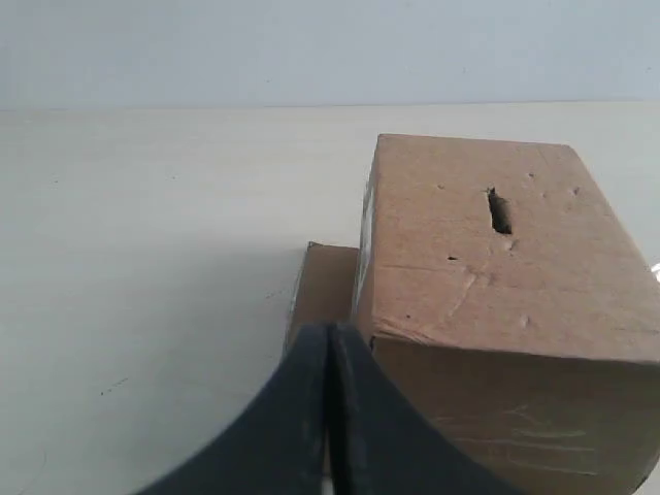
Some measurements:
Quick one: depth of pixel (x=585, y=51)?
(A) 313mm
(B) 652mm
B
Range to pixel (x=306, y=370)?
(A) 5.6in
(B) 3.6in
B
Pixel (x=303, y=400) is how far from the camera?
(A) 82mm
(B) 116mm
A
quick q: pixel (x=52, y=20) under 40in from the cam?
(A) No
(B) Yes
B
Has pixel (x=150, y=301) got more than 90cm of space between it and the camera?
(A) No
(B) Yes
A
